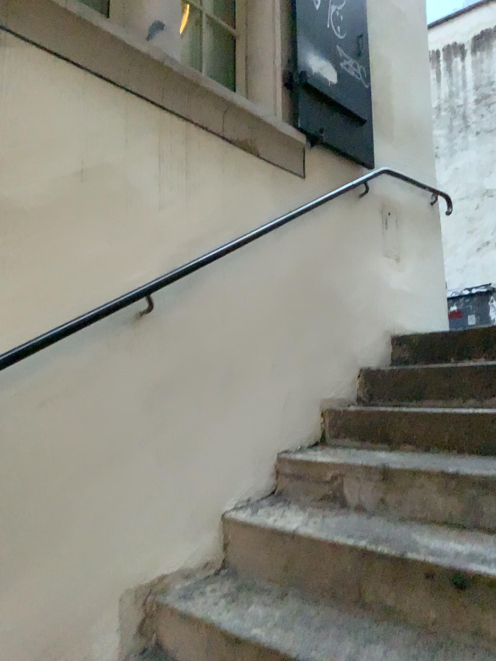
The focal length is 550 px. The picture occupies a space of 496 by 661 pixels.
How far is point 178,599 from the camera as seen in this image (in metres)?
1.61

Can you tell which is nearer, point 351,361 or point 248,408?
point 248,408

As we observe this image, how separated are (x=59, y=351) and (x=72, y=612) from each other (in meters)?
0.68

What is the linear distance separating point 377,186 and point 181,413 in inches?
70.3

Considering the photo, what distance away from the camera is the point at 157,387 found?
175cm

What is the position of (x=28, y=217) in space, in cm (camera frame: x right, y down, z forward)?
(-59, -29, 147)

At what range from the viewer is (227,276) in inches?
80.7

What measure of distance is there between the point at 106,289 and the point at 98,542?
0.72 meters

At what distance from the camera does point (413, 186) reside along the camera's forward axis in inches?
129

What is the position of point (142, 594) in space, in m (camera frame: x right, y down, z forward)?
(-0.30, 0.79, 1.59)

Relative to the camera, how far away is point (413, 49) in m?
3.45

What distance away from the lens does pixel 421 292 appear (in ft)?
10.1

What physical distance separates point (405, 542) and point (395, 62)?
2.85 m

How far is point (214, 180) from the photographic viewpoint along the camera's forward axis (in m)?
2.06

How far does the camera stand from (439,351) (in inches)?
99.1

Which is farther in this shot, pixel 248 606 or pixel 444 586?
pixel 248 606

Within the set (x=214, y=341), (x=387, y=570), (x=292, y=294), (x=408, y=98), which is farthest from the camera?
(x=408, y=98)

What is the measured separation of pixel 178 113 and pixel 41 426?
1.18 meters

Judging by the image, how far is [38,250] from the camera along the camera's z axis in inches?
58.4

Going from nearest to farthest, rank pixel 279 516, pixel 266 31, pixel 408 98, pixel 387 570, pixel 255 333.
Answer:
pixel 387 570 → pixel 279 516 → pixel 255 333 → pixel 266 31 → pixel 408 98

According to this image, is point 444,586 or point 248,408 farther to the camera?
point 248,408

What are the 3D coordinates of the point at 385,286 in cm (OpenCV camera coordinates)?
(73, -19, 288)

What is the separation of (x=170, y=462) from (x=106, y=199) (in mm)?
846
